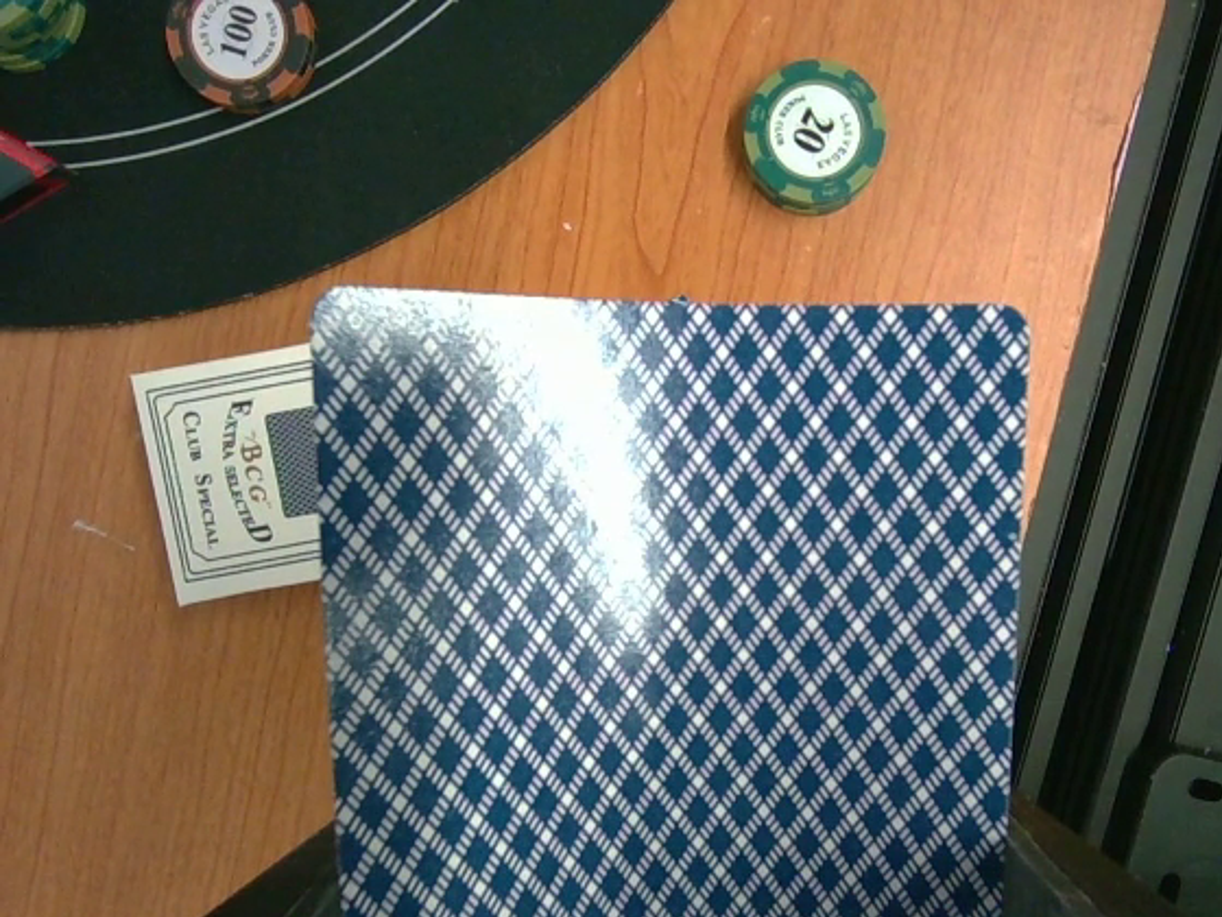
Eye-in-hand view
1. What should the robot do to move the green chip at column 817, row 121 to where the white label card at column 225, row 424 is? Give the distances along the camera's left/right, up/down and forward/back. Report lengths in mm. No need to be exact.
left: 163, down: 86 and back: 7
2. Is the green chip narrow enough to fit between fingers with a 20mm opening?
no
